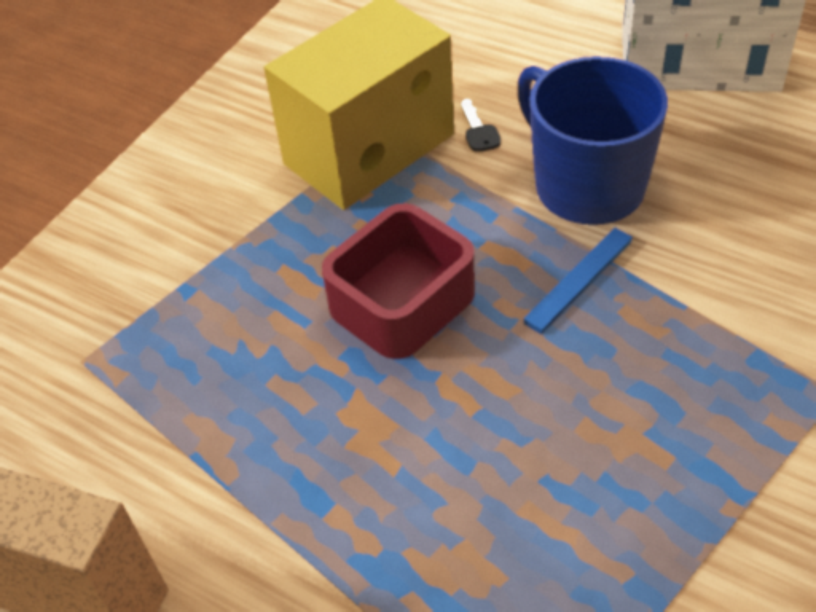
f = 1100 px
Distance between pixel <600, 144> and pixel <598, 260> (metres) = 0.076
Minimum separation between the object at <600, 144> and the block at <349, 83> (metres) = 0.043
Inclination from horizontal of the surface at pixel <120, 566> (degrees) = 90
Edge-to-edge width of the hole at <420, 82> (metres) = 0.018
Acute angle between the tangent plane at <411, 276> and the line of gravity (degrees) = 90
